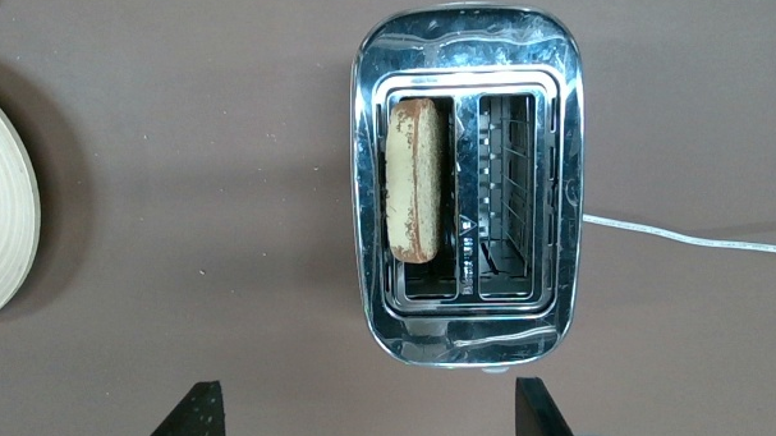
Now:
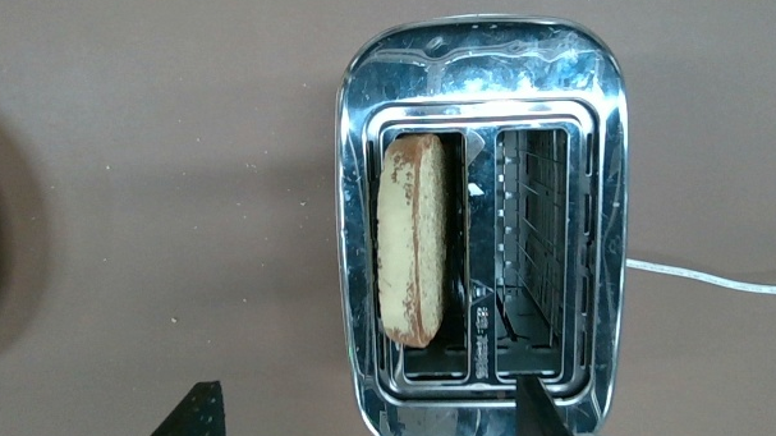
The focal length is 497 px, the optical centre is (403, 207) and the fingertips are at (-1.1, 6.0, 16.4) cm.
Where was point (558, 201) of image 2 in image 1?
[529, 154]
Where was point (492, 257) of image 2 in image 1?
[477, 198]
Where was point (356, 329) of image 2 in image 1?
[366, 256]
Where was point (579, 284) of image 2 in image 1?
[546, 220]
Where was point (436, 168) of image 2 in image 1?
[431, 126]
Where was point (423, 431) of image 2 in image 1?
[420, 340]
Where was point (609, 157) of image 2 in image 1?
[568, 117]
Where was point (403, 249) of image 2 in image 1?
[405, 182]
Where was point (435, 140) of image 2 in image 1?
[430, 103]
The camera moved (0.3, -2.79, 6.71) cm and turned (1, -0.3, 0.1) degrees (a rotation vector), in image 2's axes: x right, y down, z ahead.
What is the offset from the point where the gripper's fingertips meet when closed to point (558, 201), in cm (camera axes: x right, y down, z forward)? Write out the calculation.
Same point in image 1: (529, 154)
Lens distortion: small
Corrected for the turn = (529, 154) rotated by (-1, 0.3, -0.1) degrees = (531, 162)
Shift in y = 162 - 201 = -39 px
Pixels from centre = 162 - 207 = -45 px
Depth = (focal length * move down - pixels from centre * move ahead) / shift = (497 * (-2.79) - (-45) * 6.71) / (-39) = (-1386.63 - (-301.95)) / (-39) = -1084.68 / (-39) = 27.8 cm
Right of the camera = (x - centre x) * depth / focal length = (558 - 403) * 27.8 / 497 = 8.7 cm
Down from the camera = (y - centre y) * depth / focal length = (201 - 207) * 27.8 / 497 = -0.3 cm
Offset = (right, down, depth) - fingertips = (8.7, -0.3, 27.8) - (-1.1, 6.0, 16.4) = (9.8, -6.3, 11.4) cm
Between the fingers? no
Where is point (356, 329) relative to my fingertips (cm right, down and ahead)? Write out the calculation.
Same point in image 1: (366, 256)
Lens distortion: small
Corrected for the turn = (366, 256) rotated by (-1, 0.3, -0.1) degrees = (369, 265)
Shift in y = 265 - 329 = -64 px
Pixels from centre = 265 - 207 = 58 px
Depth = (focal length * move down - pixels from centre * move ahead) / shift = (497 * (-2.79) - 58 * 6.71) / (-64) = (-1386.63 - 389.18) / (-64) = -1775.81 / (-64) = 27.7 cm
Right of the camera = (x - centre x) * depth / focal length = (356 - 403) * 27.7 / 497 = -2.6 cm
Down from the camera = (y - centre y) * depth / focal length = (329 - 207) * 27.7 / 497 = 6.8 cm
Offset = (right, down, depth) - fingertips = (-2.6, 6.8, 27.7) - (-1.1, 6.0, 16.4) = (-1.5, 0.8, 11.3) cm
Between the fingers? no
